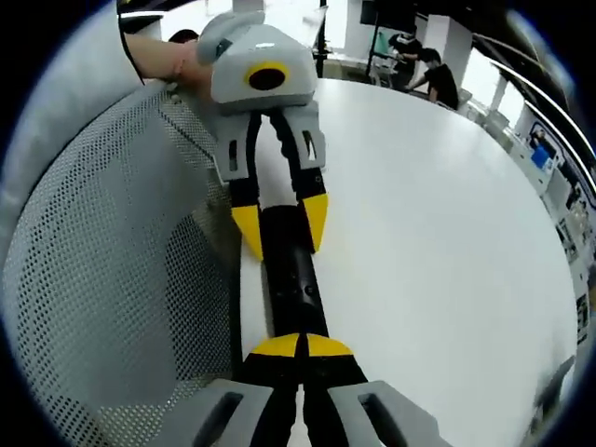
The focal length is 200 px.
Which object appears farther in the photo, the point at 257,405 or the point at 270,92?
the point at 270,92

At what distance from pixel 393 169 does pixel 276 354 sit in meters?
0.27

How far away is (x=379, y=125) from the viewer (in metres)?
0.33

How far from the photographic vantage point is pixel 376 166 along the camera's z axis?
0.807 feet

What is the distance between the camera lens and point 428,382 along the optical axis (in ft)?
0.35

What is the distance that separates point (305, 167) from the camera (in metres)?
0.15

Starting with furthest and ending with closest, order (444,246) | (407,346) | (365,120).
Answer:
(365,120) → (444,246) → (407,346)

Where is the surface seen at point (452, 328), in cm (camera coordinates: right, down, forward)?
(14.7, 8.6, 13.1)

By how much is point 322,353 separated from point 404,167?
27.8cm

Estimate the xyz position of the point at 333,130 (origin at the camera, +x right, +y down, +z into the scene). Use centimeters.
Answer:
(6.0, -18.3, 29.7)

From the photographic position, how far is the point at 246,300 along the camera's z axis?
0.478 feet

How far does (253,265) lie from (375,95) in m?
0.64

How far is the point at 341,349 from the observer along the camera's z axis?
8.0 cm

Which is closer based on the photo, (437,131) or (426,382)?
(426,382)

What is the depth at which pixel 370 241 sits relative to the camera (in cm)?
18.0

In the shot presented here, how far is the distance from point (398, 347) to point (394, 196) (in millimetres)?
168

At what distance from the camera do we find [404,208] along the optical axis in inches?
8.12

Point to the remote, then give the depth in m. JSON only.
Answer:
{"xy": [296, 280], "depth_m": 0.142}
